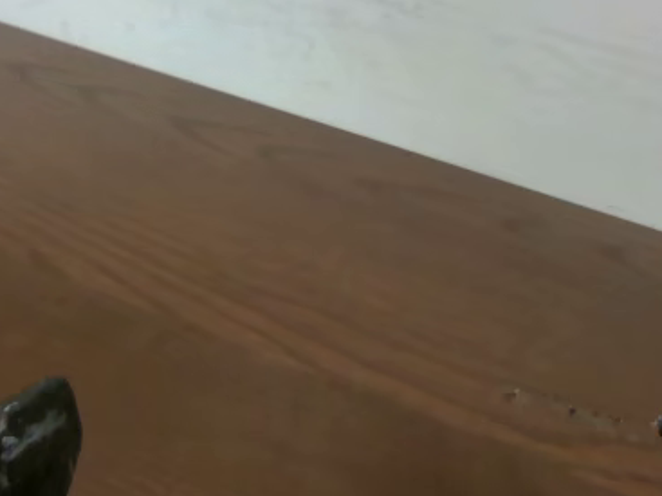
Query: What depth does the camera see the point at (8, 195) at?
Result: Roughly 427 mm from the viewpoint.
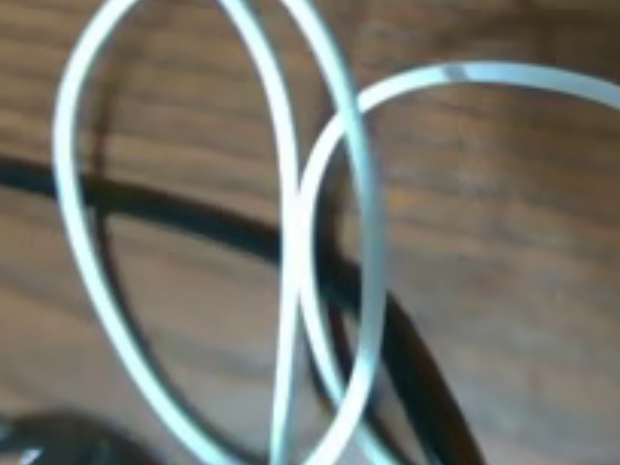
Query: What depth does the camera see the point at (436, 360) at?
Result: Roughly 171 mm from the viewpoint.
